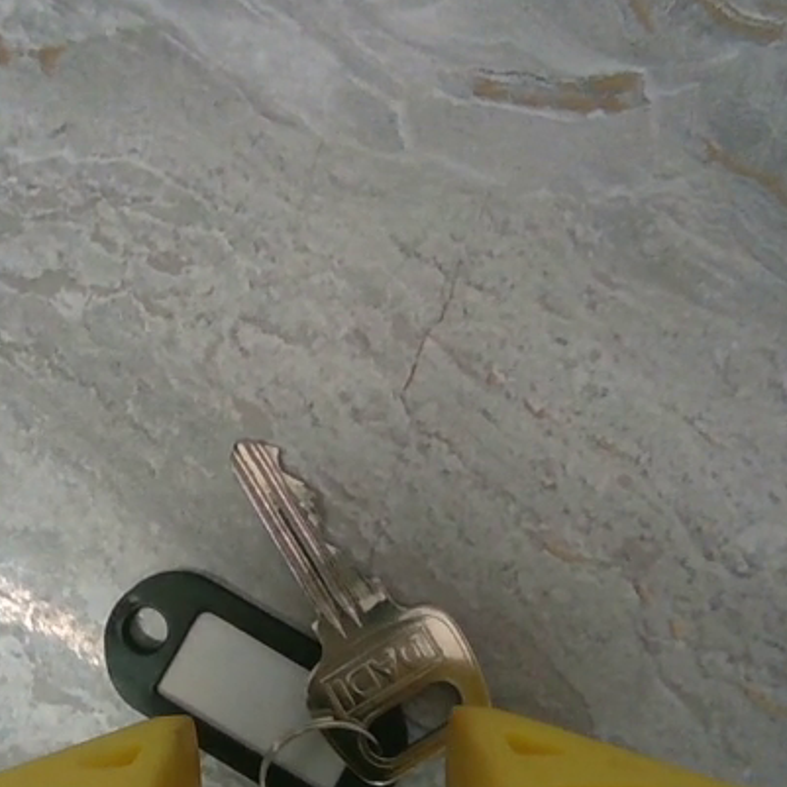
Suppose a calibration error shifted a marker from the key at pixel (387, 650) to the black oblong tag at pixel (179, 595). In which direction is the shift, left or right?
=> left
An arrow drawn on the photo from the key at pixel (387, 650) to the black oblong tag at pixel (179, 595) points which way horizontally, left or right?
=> left
